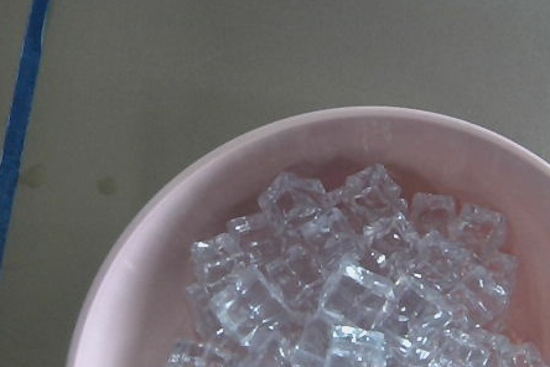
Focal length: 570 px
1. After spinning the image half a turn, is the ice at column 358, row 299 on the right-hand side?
No.
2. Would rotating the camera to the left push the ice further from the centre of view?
Yes.
